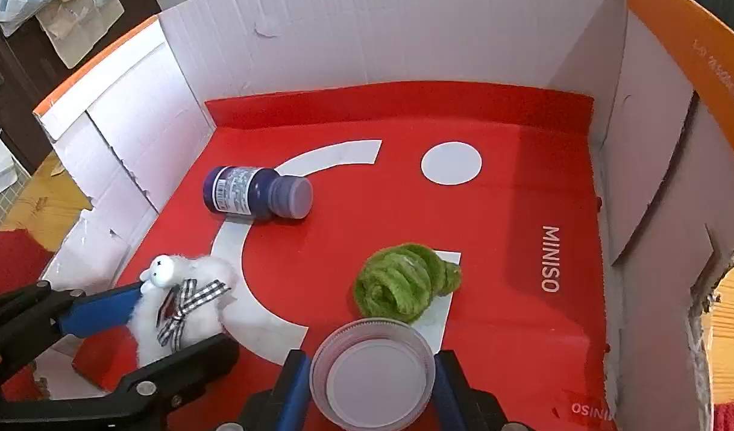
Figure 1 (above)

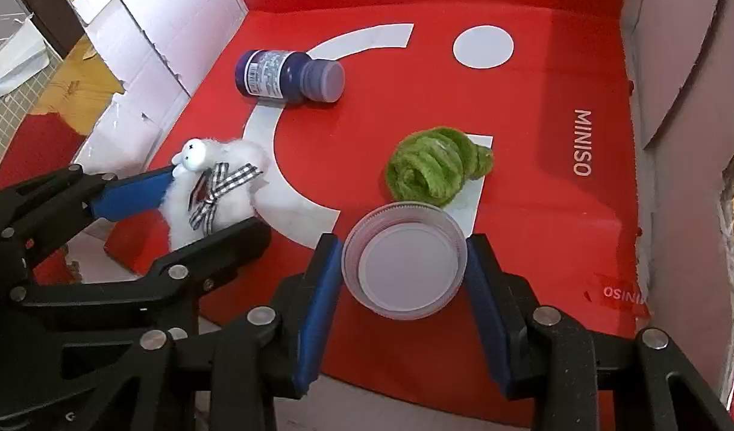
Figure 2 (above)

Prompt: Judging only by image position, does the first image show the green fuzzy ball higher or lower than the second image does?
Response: lower

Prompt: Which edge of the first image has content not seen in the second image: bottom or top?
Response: top

